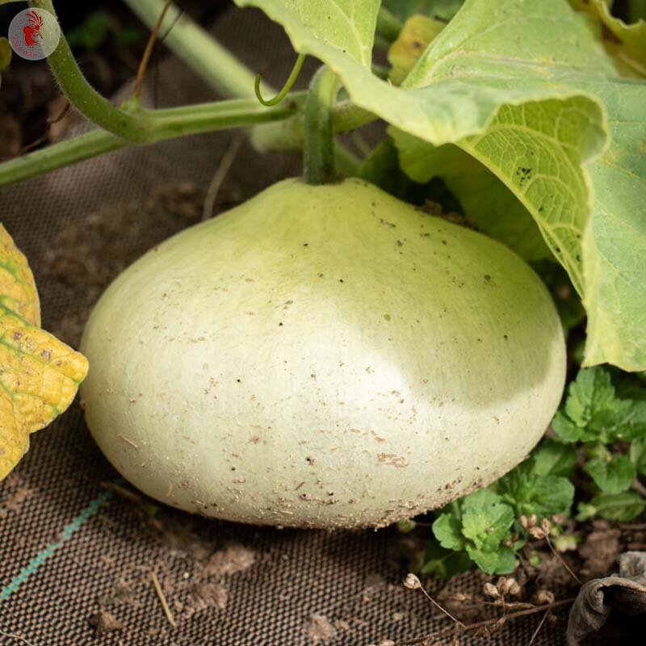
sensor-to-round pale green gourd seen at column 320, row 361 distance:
0.49 m
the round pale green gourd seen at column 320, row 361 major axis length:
0.18 m
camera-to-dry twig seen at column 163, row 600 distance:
0.54 m
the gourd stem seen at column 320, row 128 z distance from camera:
0.55 m
